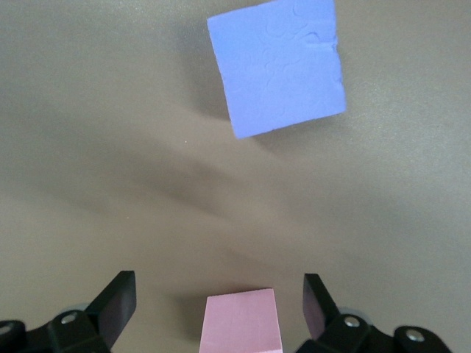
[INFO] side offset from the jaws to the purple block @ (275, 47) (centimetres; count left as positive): -3
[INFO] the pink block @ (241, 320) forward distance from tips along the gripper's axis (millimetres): 55
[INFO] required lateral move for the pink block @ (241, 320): right
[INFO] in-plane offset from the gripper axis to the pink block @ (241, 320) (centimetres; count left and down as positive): (-1, 5)
